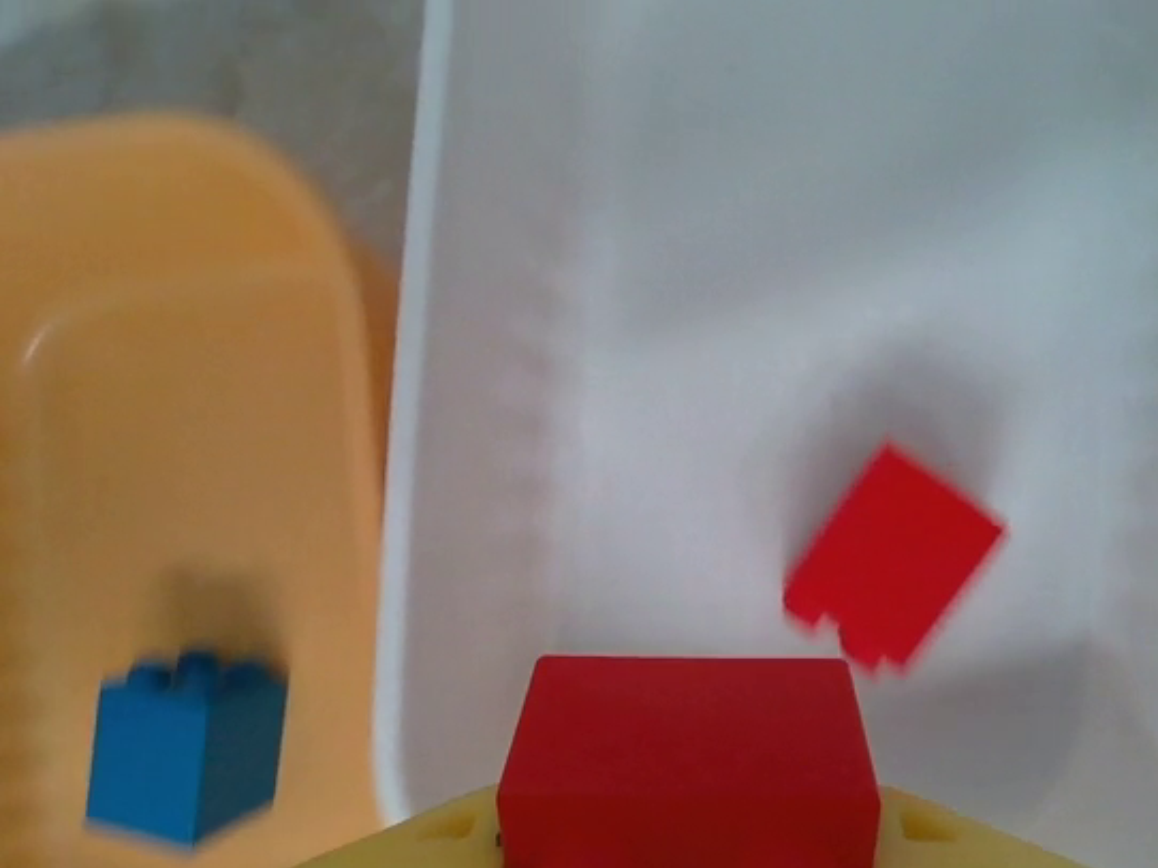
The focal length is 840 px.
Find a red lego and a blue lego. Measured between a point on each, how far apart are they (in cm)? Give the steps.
Red lego: pixel (691, 798), depth ≈ 6.5 cm
Blue lego: pixel (186, 732), depth ≈ 20.7 cm
Gap across the image ≈ 12.8 cm
Depth gap = 20.7 - 6.5 = 14.2 cm
Total distance = √(gap across the image² + depth gap²) = √(12.8² + 14.2²) = 19.1 cm
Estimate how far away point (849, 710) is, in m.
0.075
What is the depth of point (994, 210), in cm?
20.1
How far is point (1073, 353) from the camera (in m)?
0.199
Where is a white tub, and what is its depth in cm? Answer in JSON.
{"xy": [733, 240], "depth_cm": 21.2}
